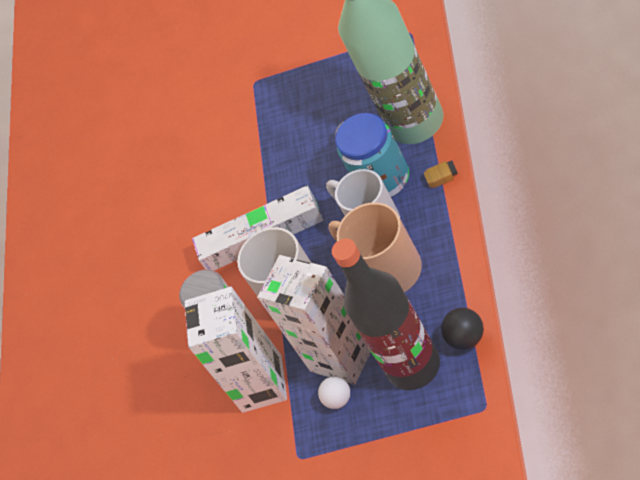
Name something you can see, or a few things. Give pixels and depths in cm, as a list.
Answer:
- ball (334, 392): 212.4 cm
- bottle (386, 321): 198.9 cm

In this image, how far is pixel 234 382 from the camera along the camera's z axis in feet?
7.004

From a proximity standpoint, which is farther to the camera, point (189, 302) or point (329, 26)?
point (329, 26)

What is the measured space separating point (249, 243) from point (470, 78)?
3.542 ft

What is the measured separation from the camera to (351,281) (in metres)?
1.950

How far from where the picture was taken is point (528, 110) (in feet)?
10.110

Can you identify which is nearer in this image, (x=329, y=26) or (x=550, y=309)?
(x=329, y=26)

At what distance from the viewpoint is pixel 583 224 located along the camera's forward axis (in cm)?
290.2

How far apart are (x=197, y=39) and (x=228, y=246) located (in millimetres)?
459

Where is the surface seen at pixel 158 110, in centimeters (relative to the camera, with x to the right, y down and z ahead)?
(-25.9, -20.8, 256.2)

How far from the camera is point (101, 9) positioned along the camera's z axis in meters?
2.734

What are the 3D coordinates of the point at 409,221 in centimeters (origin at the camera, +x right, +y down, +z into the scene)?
(12.8, -2.6, 228.2)

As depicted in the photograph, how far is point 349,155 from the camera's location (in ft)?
7.329

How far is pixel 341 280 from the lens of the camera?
226.6cm

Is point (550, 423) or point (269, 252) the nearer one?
point (269, 252)

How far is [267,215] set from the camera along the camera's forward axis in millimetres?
2324

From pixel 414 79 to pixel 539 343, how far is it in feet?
2.385

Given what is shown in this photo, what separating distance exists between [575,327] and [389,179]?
2.187 feet
